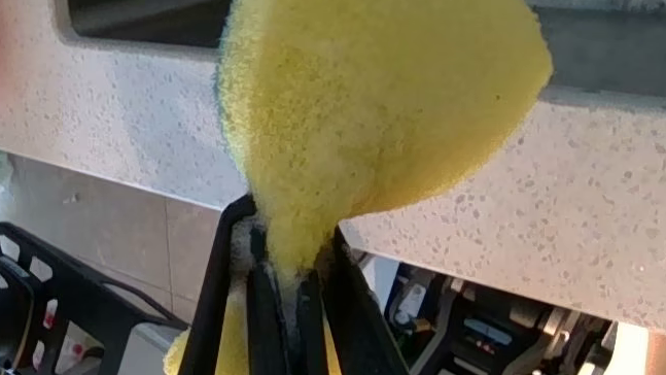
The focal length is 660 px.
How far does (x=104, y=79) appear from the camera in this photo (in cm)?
46.2

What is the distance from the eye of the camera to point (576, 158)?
1.065 ft

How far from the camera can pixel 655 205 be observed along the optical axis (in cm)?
31.6

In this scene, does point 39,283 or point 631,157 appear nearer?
point 631,157

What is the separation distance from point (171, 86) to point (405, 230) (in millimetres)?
178

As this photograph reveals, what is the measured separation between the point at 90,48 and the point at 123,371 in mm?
272

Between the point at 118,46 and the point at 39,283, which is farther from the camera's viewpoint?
the point at 39,283

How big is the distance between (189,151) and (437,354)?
0.740 m

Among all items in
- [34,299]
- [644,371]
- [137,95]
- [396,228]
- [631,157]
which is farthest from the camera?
[644,371]

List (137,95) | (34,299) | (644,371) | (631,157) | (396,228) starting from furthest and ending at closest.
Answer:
(644,371) → (34,299) → (137,95) → (396,228) → (631,157)

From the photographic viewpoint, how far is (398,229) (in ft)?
1.246

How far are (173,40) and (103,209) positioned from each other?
1.488 meters

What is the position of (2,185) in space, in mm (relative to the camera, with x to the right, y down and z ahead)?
(-1074, -12, 2033)

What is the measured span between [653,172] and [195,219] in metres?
1.434

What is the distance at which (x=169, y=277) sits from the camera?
1752mm

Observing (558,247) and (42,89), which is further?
(42,89)

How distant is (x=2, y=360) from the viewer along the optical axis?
58.8 cm

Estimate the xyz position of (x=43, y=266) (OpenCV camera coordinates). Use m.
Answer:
(-0.277, 0.074, 0.600)

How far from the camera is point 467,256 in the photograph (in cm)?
36.5

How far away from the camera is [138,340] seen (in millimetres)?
540

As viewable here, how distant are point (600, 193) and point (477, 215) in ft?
0.187

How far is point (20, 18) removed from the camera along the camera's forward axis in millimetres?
494

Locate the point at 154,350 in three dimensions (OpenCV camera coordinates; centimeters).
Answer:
(-14.9, 13.6, 53.4)
